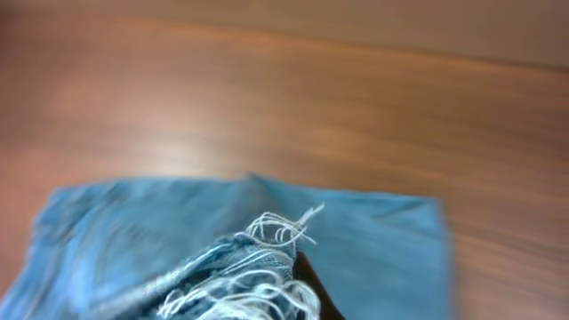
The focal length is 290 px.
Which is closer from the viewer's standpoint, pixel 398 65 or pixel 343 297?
pixel 343 297

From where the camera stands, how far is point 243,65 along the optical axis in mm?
438

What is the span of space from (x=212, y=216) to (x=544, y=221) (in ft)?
1.256

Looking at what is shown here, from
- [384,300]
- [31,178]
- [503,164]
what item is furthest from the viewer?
[31,178]

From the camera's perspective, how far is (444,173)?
0.344m

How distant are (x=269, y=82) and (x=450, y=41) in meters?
0.241

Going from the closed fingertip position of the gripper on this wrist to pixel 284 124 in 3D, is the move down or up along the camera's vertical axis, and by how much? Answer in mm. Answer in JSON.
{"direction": "up", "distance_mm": 82}

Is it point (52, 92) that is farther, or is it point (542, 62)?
point (52, 92)

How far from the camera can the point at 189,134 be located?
1.366ft

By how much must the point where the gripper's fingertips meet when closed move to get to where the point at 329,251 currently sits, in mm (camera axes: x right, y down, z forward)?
(56, 73, 243)

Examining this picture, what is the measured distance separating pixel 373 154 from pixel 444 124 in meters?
0.096

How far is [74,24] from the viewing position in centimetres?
52.8

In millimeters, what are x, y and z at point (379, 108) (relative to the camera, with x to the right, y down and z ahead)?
(130, -68, 383)

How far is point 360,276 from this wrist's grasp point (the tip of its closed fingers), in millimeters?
266

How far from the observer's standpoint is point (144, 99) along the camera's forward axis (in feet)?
1.473

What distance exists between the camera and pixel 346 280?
32.6cm

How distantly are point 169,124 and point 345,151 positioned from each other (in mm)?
258

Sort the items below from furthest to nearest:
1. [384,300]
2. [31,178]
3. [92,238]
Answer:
[31,178], [92,238], [384,300]

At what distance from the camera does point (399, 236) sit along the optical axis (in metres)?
0.332

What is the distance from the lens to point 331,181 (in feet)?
1.192

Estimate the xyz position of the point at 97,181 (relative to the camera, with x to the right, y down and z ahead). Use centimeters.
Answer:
(-26.8, 3.3, 41.7)

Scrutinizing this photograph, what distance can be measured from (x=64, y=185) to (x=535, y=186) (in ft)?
2.032

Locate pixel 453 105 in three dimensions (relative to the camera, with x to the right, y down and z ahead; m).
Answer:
(0.221, -0.069, 0.367)

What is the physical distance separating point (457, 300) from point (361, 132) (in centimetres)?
21.6

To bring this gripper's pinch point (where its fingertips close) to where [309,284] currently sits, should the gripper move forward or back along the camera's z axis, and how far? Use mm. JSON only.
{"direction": "back", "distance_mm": 26}

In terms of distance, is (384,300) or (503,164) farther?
(503,164)

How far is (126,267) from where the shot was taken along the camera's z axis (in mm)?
369
